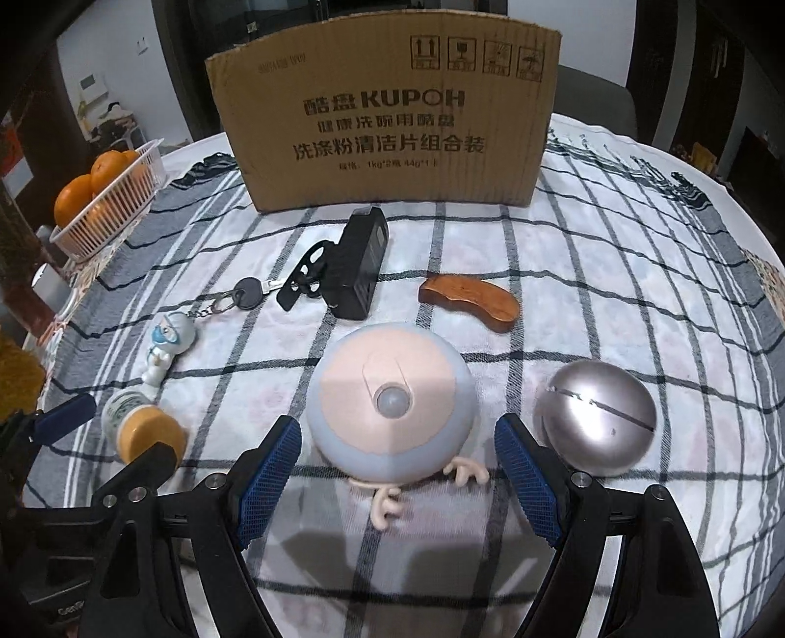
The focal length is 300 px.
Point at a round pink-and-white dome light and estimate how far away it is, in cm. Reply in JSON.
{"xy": [393, 400], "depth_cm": 10.7}
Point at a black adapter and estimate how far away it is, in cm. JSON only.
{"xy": [355, 262], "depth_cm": 15.3}
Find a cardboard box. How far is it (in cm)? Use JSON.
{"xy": [381, 118], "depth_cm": 15.8}
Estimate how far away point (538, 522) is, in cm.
6.9
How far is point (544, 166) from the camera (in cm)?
25.9
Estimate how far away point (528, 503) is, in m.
0.078
